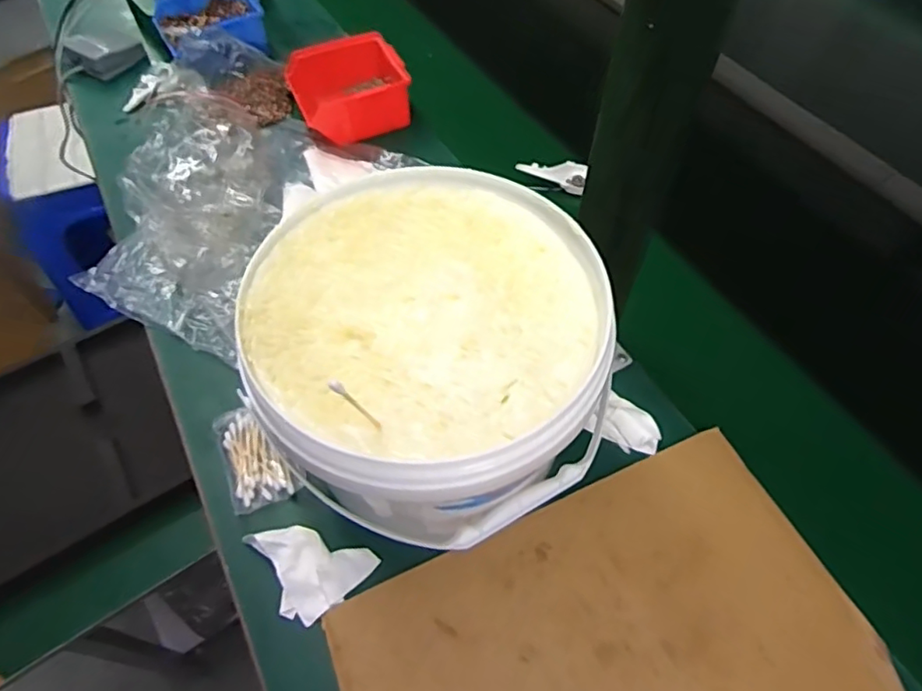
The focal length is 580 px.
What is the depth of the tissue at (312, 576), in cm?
43.8
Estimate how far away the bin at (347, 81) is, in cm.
73.9
